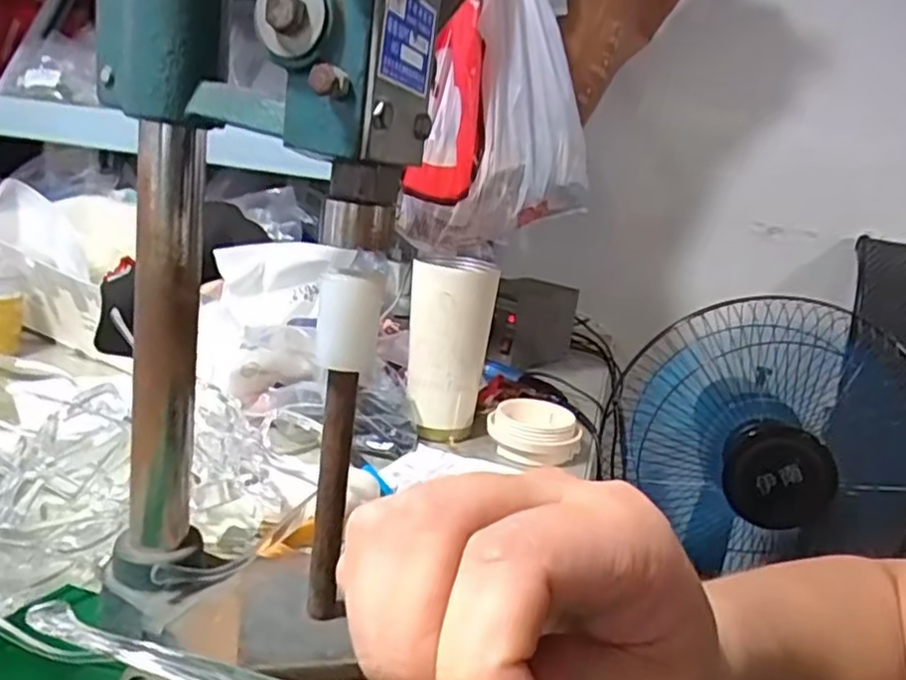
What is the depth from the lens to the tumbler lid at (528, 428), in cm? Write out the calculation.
Edges: (486, 431), (582, 431)
True size across the view ≈ 9.0 cm
Size in the image = 582 − 486 = 96 px
Focal length ≈ 700 px
Depth = focal length × true size / size in the image = 700 × 9.0 / 96 = 65.6 cm
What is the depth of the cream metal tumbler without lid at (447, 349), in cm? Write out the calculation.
Edges: (457, 257), (441, 442)
True size across the view ≈ 17.6 cm
Size in the image = √((457 − 441)² + (442 − 257)²) = 186 px
Depth = focal length × true size / size in the image = 700 × 17.6 / 186 = 66.2 cm
